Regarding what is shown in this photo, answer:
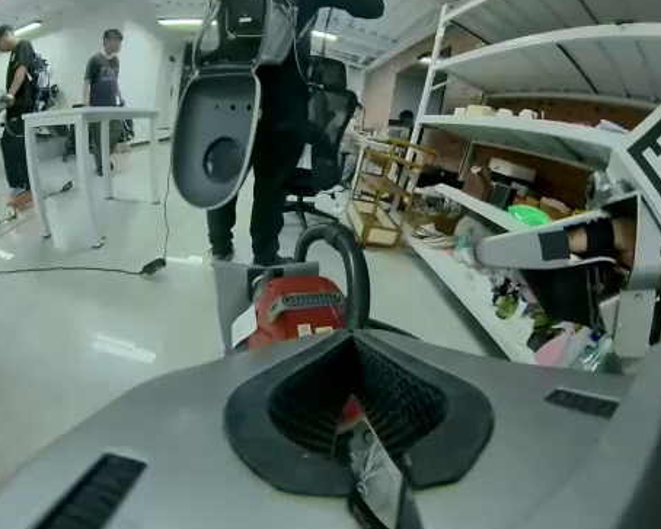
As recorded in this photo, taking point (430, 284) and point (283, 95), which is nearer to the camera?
point (283, 95)

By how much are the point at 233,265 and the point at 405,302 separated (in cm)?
92.1

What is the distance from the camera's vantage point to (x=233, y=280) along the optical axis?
1.730 ft

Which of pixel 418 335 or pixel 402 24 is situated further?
pixel 402 24

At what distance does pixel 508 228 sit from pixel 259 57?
107.0 cm

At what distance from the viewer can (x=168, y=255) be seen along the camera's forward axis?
1084 mm

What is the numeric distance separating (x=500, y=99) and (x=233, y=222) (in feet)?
6.908

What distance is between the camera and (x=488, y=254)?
14.0 cm

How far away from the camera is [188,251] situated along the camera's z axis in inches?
45.61

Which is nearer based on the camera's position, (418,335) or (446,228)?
(418,335)

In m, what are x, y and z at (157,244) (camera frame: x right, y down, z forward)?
(-1.027, -0.084, 1.145)

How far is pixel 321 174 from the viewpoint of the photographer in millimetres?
1313

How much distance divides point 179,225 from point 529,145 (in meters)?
2.241

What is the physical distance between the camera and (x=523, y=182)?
993mm

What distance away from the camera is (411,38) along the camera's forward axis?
2.160m

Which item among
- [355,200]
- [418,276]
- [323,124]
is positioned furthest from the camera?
[355,200]

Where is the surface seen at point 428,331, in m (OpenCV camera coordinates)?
(0.461, 0.332, 0.999)

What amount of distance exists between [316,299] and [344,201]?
203.9 cm

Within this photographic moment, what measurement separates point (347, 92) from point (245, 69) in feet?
2.567

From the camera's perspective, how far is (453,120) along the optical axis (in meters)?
0.992

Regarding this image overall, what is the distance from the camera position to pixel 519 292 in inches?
30.69

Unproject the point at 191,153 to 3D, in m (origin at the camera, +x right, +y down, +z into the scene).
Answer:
(-0.469, -0.346, 0.609)

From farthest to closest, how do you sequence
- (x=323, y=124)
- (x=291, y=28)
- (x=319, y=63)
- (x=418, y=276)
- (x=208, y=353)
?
1. (x=418, y=276)
2. (x=323, y=124)
3. (x=319, y=63)
4. (x=208, y=353)
5. (x=291, y=28)
